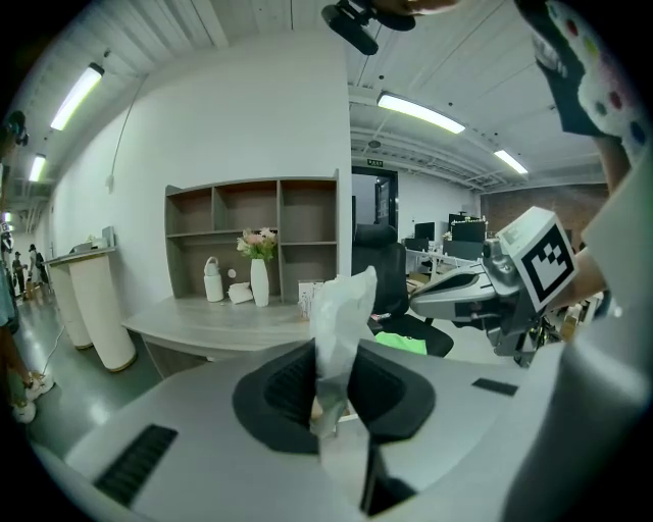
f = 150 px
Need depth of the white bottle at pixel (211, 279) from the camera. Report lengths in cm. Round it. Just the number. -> 63
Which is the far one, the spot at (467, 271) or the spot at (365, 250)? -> spot at (365, 250)
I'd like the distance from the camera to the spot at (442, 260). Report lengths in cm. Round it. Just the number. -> 215
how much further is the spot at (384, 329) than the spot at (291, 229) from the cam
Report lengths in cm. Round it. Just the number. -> 17
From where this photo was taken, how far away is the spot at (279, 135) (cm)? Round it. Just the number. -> 66
